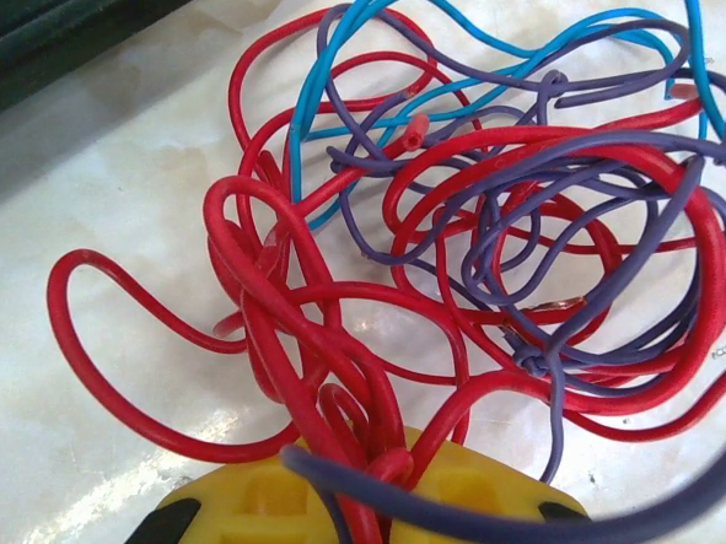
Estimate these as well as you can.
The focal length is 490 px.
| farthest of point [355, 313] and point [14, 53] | point [355, 313] |
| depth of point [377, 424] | 69 millimetres |
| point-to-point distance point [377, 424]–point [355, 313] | 45 millimetres |
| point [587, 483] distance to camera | 113 millimetres |
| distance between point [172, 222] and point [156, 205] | 6 millimetres |
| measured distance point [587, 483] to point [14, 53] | 146 millimetres |
